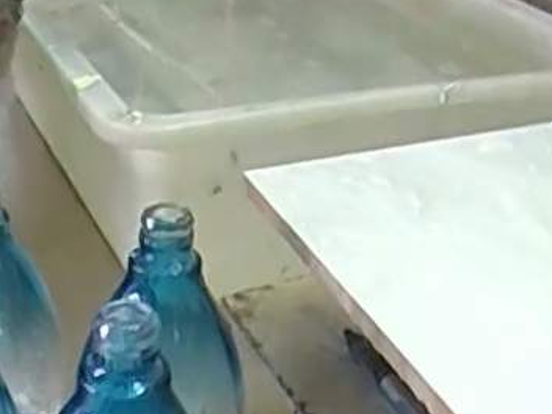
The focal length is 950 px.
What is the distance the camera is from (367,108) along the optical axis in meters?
0.546

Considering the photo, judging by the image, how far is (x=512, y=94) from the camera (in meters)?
0.592

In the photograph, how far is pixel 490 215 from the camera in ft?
1.433

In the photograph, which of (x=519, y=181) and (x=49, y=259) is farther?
(x=49, y=259)

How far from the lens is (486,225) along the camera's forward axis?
43.0 cm

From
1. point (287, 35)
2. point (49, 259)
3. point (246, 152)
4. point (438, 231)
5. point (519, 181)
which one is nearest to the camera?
point (438, 231)

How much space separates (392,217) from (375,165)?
0.059 metres

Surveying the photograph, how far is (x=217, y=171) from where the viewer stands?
1.751ft

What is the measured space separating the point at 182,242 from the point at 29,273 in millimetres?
96

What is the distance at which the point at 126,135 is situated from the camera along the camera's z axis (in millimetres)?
494

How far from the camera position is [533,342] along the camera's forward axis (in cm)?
36.9

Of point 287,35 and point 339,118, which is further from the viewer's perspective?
point 287,35

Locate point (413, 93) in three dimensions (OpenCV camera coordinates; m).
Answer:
(0.081, -0.067, 0.558)

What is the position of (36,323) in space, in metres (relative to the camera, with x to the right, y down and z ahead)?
(-0.119, 0.058, 0.480)

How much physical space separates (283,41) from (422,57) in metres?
0.127

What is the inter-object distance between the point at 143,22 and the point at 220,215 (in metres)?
0.482

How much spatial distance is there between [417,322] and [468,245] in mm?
58

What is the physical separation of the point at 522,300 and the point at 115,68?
44.0cm

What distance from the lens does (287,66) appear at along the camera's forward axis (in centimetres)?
76.7

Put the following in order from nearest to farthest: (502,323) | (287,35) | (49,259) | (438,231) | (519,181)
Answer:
1. (502,323)
2. (438,231)
3. (519,181)
4. (49,259)
5. (287,35)

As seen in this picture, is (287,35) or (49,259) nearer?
(49,259)

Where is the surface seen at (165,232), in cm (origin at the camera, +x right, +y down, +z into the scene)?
(-4.5, 1.1, 39.2)

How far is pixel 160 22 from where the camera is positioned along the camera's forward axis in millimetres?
1012
